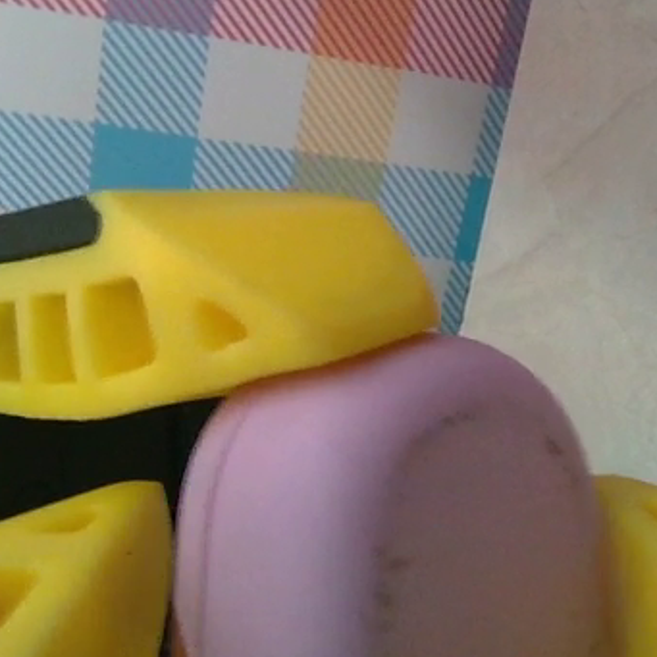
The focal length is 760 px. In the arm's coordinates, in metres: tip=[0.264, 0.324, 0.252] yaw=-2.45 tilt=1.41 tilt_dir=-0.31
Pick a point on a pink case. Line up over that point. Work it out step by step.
Pink case: pixel (394, 540)
Spot straight below the gripper: right of the image
Gap right in the image ≈ 0.023 m, after correcting for the viewing angle (in raw pixels, the point is left of the landing spot)
Gap up in the image ≈ -0.006 m
Image right, in the arm's axes = (cos(yaw), sin(yaw)) = (cos(-2.45), sin(-2.45)) = (-0.770, -0.638)
Image up, in the arm's axes = (-sin(yaw), cos(yaw)) = (0.638, -0.770)
Move = gap right * image right + gap up * image up = 0.023 * (-0.770, -0.638) + (-0.006) * (0.638, -0.770) = (-0.022, -0.010) m
Goal = tip + move = (0.264, 0.324) + (-0.022, -0.010) = (0.242, 0.314) m
Length of the move = sqrt((-0.022)^2 + (-0.010)^2) = 0.024 m
Lined up before moving (within 0.02 m)? 0.024 >= 0.02, so no
